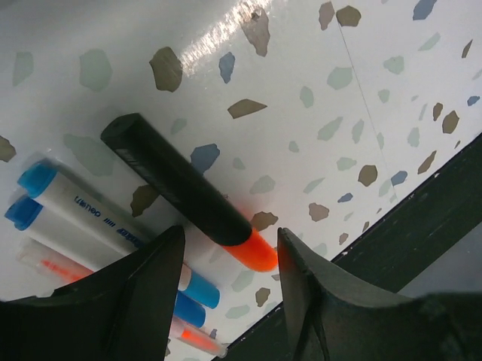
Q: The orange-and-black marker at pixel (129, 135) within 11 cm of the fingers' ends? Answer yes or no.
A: Yes.
